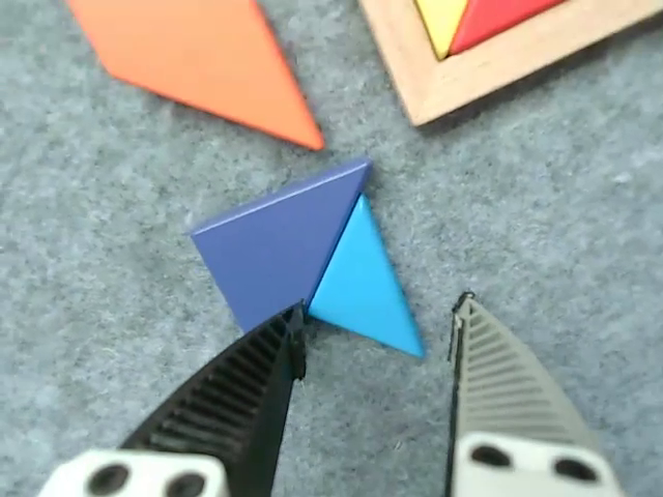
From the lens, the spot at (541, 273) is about 123 millimeters away.
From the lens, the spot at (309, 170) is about 116 millimeters away.
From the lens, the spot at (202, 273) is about 128 millimeters away.
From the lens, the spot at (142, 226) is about 124 millimeters away.
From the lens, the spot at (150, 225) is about 123 millimeters away.
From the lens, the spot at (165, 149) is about 116 millimeters away.
